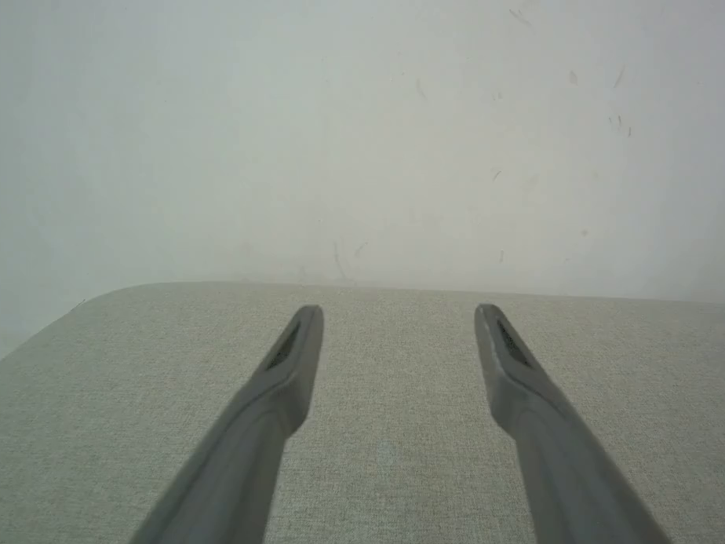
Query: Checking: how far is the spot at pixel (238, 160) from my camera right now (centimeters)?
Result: Approx. 56.3 centimeters
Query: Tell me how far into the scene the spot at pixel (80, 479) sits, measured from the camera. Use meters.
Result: Approx. 0.257 meters
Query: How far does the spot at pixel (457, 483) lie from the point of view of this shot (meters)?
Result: Approx. 0.233 meters
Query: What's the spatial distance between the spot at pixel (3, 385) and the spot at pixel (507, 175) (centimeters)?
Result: Approx. 58.3 centimeters
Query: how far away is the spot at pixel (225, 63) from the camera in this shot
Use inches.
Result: Approx. 19.8 inches
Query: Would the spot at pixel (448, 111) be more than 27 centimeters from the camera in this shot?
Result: Yes
